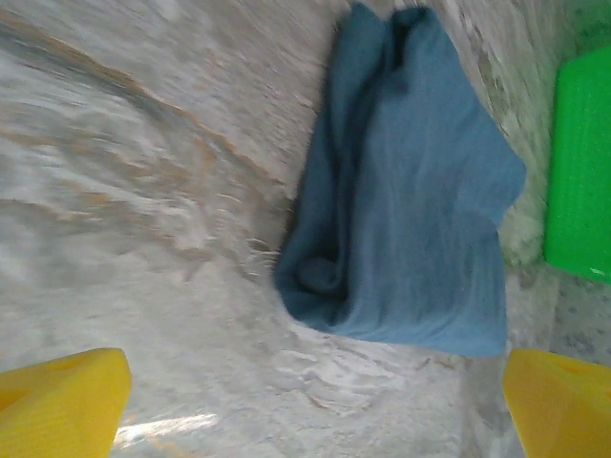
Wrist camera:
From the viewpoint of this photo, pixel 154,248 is 158 millimetres away.
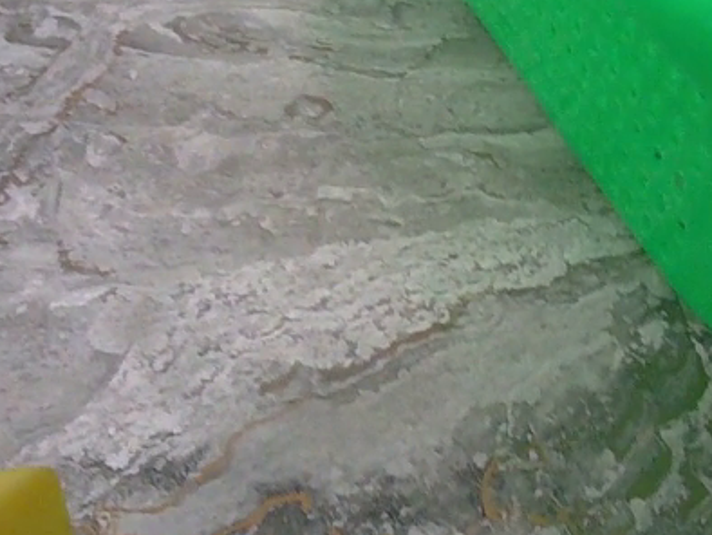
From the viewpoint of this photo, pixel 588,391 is 160 millimetres away.
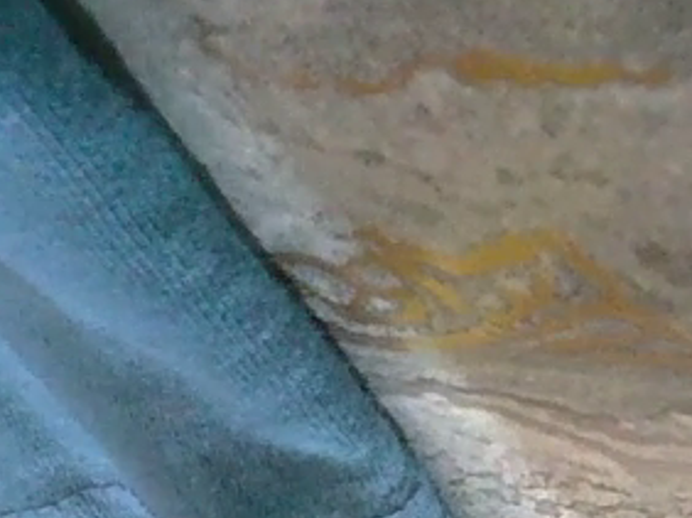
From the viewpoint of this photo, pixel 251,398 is 75 millimetres away.
